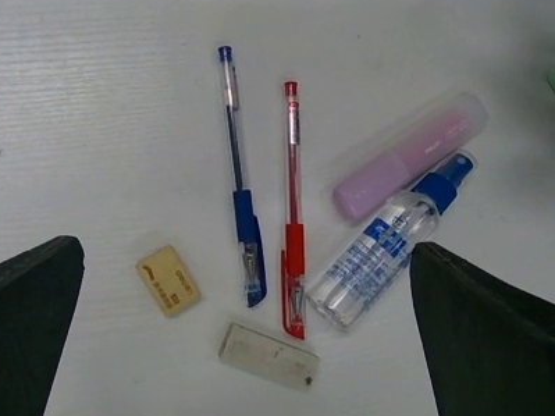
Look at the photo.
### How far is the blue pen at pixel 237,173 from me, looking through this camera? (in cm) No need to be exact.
The blue pen at pixel 237,173 is at a depth of 31cm.

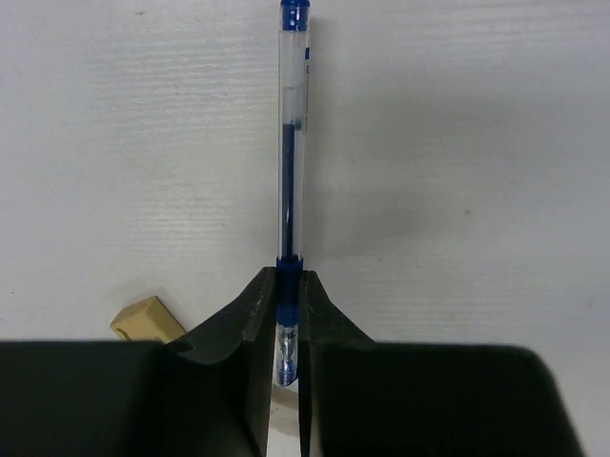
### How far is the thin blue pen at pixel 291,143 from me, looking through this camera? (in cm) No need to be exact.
The thin blue pen at pixel 291,143 is at a depth of 12cm.

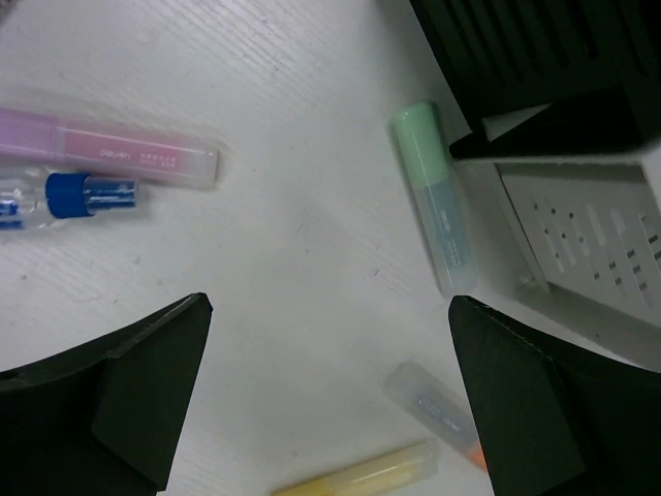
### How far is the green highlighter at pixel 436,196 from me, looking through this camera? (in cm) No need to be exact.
The green highlighter at pixel 436,196 is at a depth of 23cm.

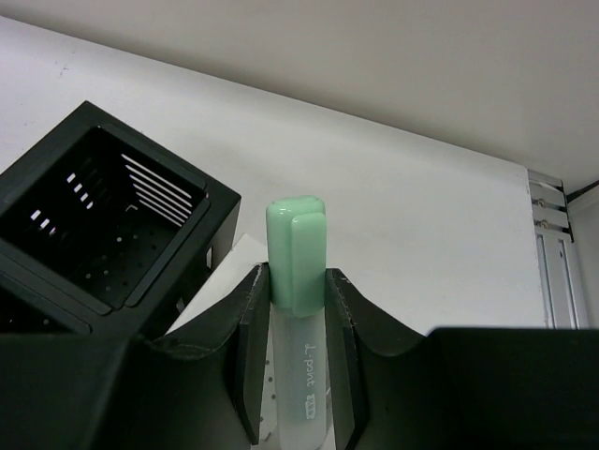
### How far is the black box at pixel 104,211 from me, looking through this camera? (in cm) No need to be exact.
The black box at pixel 104,211 is at a depth of 26cm.

